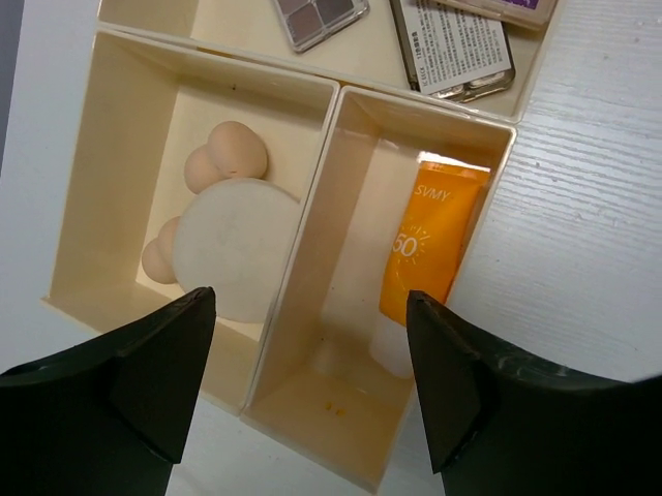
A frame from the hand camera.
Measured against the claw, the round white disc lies left.
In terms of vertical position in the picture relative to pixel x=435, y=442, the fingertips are further up.
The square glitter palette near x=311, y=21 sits 7 inches from the gripper's fingertips.
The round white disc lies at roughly 9 inches from the camera.
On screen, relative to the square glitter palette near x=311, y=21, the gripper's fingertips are lower.
